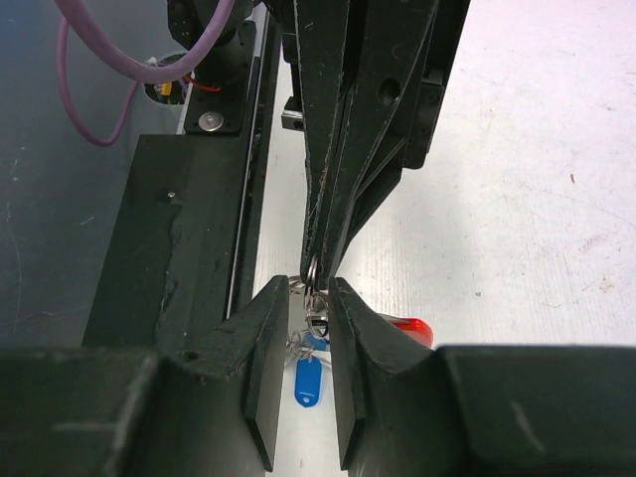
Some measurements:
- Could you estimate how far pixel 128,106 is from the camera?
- 19.6 in
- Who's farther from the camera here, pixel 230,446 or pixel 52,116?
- pixel 52,116
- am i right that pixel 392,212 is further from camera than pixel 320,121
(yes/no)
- yes
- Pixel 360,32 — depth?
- 5.4 in
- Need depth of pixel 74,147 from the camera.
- 18.6 in
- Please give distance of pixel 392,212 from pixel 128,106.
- 14.2 in
